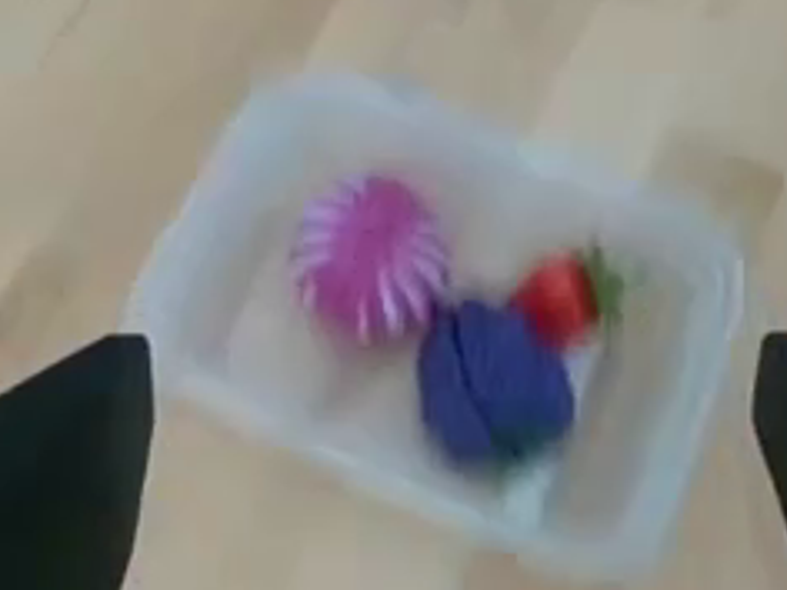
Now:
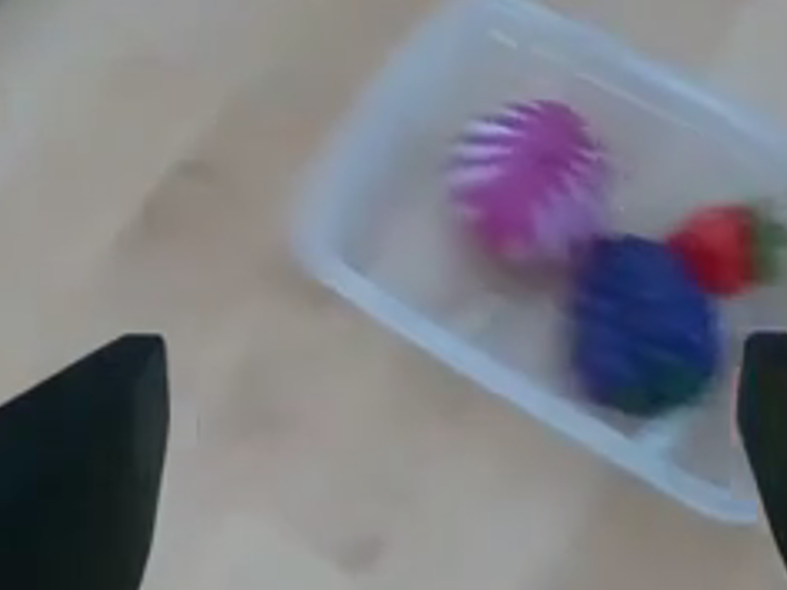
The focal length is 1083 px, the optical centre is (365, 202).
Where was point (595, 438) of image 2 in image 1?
[457, 512]
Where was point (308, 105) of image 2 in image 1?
[143, 204]
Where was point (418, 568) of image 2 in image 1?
out of view
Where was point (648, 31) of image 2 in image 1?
[475, 91]
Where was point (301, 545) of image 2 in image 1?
out of view
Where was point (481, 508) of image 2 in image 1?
out of view
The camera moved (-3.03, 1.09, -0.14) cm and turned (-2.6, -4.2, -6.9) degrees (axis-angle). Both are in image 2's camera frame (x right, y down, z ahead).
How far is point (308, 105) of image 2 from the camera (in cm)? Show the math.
Match in image 1: (143, 204)
Lens distortion: small
With the camera's turn undone = (143, 204) rotated by (2.6, 4.2, 6.9) degrees = (228, 134)
Parallax in x = 228 - 308 = -80 px
Pixels from centre = 228 - 365 = -137 px
Depth = (focal length * move right - pixels from centre * move ahead) / parallax = (1083 * (-3.03) - (-137) * (-0.14)) / (-80) = (-3281.49 - 19.18) / (-80) = -3300.67 / (-80) = 41.3 cm
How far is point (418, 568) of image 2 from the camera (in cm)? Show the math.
Match in image 1: out of view, so can't triangulate
Depth ≈ 34.5 cm
